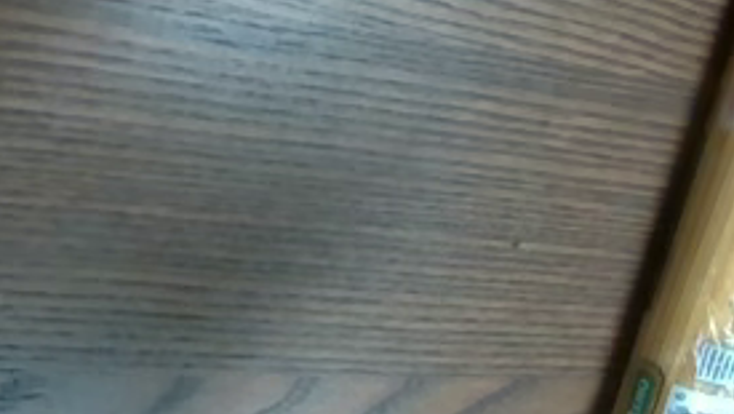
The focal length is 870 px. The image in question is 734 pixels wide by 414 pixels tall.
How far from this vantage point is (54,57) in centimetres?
19.5

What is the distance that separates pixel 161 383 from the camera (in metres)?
0.222

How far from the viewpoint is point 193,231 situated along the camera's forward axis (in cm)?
21.4

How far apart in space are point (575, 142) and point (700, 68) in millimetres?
45

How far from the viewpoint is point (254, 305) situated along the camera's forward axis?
224mm

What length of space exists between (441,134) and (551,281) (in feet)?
0.185

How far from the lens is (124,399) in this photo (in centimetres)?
22.1

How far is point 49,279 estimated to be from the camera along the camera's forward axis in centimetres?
20.8

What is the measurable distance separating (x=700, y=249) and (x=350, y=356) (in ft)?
0.333

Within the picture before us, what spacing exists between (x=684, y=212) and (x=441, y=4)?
3.72 inches

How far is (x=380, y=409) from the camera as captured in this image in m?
0.242

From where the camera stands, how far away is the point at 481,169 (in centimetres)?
23.2

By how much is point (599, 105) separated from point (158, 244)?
0.122 meters

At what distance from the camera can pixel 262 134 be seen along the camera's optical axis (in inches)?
8.38

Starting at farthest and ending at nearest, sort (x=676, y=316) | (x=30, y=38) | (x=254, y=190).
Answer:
(x=676, y=316) > (x=254, y=190) > (x=30, y=38)

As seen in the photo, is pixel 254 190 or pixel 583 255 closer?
pixel 254 190

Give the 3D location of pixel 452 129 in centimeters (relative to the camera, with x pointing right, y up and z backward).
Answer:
(2.3, 2.0, -22.6)

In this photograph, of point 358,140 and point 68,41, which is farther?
point 358,140

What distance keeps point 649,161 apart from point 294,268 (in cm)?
10.7

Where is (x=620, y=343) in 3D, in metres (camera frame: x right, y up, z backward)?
(0.077, -0.041, -0.260)

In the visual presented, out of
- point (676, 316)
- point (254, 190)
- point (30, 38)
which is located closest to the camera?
point (30, 38)

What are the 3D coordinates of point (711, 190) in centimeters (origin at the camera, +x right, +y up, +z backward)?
(9.7, 0.4, -23.6)
